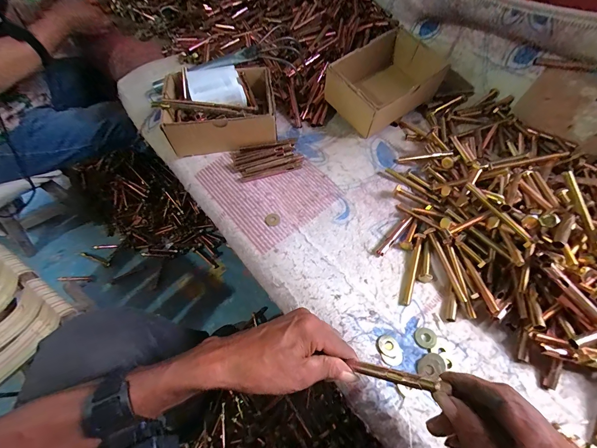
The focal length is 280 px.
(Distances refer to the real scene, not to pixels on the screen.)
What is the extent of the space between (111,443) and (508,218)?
1.587 feet

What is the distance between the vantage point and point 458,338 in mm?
346

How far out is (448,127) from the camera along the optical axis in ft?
1.79

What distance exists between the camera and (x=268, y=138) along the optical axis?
1.608 ft

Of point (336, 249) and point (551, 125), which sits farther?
point (551, 125)

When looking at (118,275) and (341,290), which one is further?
(118,275)

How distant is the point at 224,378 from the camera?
24.2cm

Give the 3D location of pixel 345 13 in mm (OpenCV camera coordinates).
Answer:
(103, -463, 621)

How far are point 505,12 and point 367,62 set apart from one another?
8.96 inches

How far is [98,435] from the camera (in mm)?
242

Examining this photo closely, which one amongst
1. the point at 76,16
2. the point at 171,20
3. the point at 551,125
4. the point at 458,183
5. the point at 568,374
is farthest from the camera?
the point at 171,20

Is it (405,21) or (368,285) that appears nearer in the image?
(368,285)

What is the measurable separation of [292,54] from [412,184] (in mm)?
379

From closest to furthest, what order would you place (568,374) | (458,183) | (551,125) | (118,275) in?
(568,374) → (458,183) → (551,125) → (118,275)

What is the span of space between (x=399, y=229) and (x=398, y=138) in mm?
209

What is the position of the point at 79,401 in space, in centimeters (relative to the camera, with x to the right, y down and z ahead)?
(-19.1, 15.4, 24.6)

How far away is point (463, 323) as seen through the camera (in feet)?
1.17

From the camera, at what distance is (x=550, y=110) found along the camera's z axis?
0.50 metres

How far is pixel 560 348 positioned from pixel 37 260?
1266 mm

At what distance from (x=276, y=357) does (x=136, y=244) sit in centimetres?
87.2

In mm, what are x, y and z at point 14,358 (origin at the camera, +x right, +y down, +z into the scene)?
(-518, 245, 515)

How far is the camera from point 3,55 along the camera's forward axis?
56.0 cm

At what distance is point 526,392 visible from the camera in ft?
1.03
